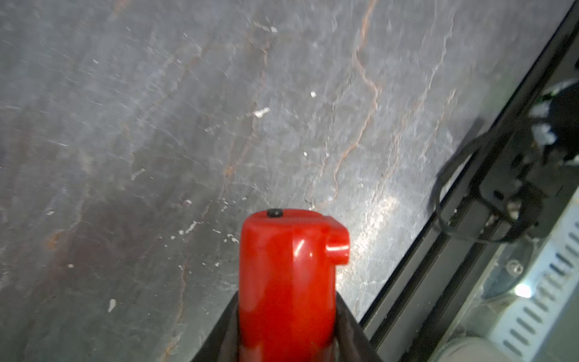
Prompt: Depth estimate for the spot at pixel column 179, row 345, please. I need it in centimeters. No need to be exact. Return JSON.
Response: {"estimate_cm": 18}

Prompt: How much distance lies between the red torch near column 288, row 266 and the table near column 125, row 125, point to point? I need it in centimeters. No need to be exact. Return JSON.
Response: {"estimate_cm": 23}

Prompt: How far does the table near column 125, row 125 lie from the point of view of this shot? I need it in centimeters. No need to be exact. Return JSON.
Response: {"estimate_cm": 20}

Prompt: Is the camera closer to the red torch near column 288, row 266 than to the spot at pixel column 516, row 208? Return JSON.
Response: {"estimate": true}

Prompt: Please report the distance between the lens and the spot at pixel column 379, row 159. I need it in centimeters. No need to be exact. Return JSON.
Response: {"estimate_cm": 20}

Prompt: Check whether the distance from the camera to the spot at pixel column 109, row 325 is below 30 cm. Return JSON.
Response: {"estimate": true}

